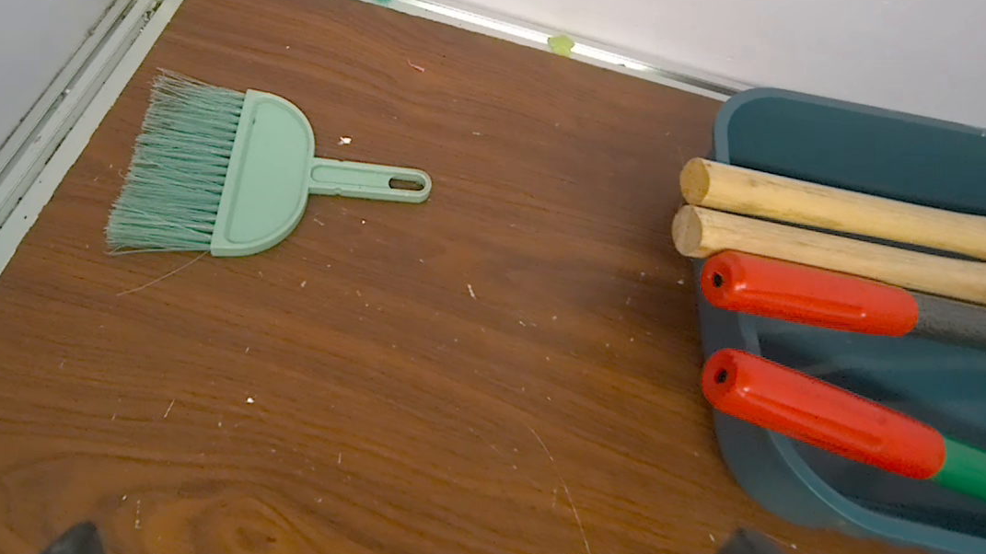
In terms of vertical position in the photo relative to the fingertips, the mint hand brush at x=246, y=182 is further up.
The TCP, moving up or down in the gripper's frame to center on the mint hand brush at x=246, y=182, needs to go 8.8 cm down.
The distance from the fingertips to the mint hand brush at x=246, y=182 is 32.2 cm.
